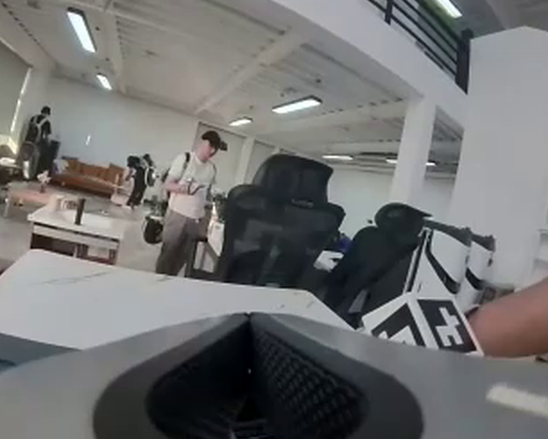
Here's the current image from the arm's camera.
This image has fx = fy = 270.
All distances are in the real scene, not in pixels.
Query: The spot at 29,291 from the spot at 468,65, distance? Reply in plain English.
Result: Straight-line distance, the spot at 29,291 to the spot at 468,65: 4.72 m.
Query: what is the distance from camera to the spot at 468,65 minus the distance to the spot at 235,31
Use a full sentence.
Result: The spot at 468,65 is farther from the camera than the spot at 235,31 by 0.46 m.
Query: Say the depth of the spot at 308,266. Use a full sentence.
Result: The z-distance from the camera to the spot at 308,266 is 1.22 m.
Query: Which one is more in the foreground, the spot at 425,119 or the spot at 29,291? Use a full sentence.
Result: When the spot at 425,119 and the spot at 29,291 are compared by distance to the camera, the closer is the spot at 29,291.
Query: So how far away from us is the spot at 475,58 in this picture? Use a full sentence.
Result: The camera sees the spot at 475,58 at a depth of 2.88 m.
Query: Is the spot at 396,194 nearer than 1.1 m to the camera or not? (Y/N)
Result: N
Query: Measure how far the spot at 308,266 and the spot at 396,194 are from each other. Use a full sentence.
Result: The direct distance between the spot at 308,266 and the spot at 396,194 works out to 2.00 m.
